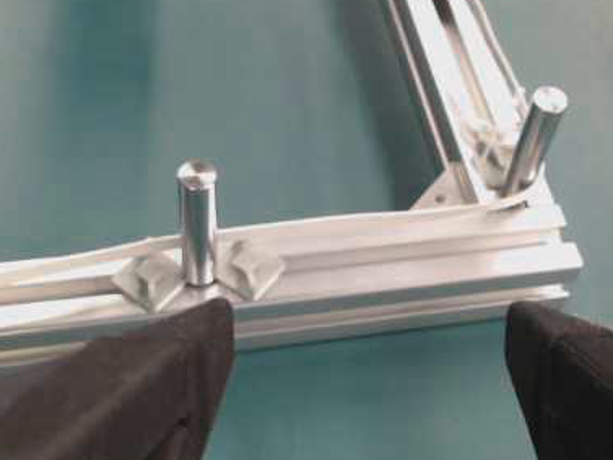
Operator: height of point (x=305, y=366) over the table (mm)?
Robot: 0 mm.
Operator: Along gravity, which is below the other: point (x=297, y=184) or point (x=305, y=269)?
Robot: Point (x=297, y=184).
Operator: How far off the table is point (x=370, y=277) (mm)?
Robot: 27 mm.
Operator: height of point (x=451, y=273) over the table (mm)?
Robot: 28 mm.
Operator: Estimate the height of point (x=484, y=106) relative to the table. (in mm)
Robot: 27 mm.
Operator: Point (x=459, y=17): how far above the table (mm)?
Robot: 29 mm.
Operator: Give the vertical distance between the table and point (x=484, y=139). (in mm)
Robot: 32 mm.
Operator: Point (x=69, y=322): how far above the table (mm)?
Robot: 28 mm.
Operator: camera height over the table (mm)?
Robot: 324 mm.
